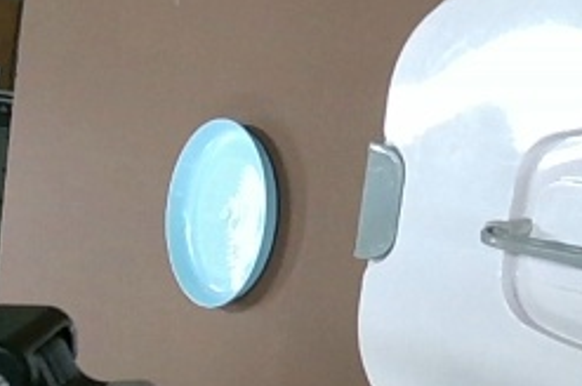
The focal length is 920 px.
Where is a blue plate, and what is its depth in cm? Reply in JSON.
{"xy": [220, 205], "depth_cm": 90.6}
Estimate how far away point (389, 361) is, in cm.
49.6
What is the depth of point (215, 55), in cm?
95.4
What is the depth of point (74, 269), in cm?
120.3
